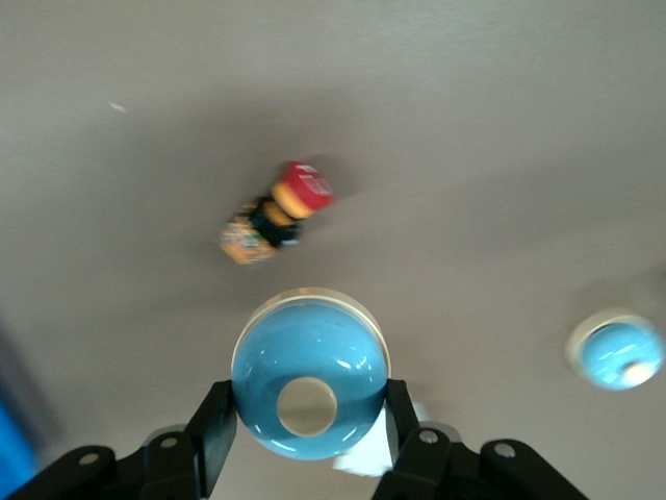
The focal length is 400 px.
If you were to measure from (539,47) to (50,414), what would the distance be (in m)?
0.50

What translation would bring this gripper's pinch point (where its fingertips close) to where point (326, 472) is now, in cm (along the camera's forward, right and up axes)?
(24.2, 0.2, -16.4)

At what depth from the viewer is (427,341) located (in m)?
0.34

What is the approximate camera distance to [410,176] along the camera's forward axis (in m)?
0.29

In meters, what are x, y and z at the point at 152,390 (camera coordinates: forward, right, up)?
(0.363, -0.166, -0.126)

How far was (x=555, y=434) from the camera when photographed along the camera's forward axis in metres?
0.39

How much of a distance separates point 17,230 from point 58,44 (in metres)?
0.14

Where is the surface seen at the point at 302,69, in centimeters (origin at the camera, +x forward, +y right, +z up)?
(26.1, -2.2, 11.9)

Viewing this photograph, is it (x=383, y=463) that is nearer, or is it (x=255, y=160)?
(x=255, y=160)

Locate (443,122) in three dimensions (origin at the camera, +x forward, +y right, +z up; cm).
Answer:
(27.5, 7.4, 8.8)

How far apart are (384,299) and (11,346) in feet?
1.05

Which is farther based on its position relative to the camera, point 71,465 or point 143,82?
point 143,82

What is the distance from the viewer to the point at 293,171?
0.26 metres

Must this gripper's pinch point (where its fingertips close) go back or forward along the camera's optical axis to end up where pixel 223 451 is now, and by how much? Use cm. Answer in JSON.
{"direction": "back", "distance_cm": 2.4}

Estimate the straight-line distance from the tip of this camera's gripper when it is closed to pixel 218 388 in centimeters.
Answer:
3.7

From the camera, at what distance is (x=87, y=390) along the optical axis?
1.187 feet

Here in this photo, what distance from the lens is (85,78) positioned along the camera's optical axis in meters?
0.26

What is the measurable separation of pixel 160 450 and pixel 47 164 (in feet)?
0.86

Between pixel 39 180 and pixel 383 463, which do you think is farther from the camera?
pixel 383 463

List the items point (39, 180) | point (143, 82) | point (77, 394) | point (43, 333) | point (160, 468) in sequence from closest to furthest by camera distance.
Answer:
point (160, 468)
point (143, 82)
point (39, 180)
point (43, 333)
point (77, 394)

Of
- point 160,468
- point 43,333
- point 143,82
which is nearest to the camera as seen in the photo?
point 160,468

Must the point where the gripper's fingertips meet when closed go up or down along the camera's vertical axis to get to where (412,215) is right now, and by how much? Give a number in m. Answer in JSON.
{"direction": "up", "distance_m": 0.087}

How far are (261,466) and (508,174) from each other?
0.35 m

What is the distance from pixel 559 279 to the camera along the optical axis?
1.062ft

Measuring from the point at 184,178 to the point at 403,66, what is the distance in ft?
0.55

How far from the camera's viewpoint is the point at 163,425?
37.9 centimetres

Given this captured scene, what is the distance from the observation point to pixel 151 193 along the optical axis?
29.2 cm
